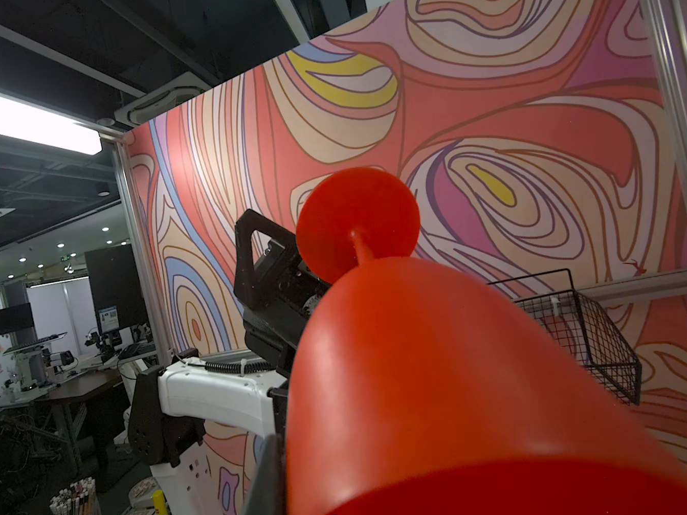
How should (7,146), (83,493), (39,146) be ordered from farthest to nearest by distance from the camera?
(83,493)
(39,146)
(7,146)

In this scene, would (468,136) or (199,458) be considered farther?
(468,136)

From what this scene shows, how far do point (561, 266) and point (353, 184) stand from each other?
604mm

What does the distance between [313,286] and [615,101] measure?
623mm

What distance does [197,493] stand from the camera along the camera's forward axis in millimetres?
419

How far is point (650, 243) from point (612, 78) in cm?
25.3

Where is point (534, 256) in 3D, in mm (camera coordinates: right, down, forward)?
(321, -2, 667)

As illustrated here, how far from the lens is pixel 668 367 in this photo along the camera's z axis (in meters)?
0.66

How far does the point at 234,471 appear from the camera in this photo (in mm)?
806

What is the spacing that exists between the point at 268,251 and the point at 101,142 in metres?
0.74

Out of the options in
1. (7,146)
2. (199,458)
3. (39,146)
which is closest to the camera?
(199,458)

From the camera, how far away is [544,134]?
2.134ft

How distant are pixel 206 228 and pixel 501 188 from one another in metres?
0.60

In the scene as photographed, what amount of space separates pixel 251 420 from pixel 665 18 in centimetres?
78.9

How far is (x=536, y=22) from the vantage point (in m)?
0.64

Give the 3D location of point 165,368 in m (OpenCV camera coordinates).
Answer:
(-0.231, 0.135, 0.411)

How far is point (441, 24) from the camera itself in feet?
2.16

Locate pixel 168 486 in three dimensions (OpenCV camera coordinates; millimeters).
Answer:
(-227, 275, 409)

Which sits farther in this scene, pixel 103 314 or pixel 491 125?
pixel 103 314

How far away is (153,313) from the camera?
77.0cm

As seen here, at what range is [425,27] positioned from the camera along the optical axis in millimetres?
663

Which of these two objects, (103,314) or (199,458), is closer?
(199,458)

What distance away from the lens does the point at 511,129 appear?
2.154 feet
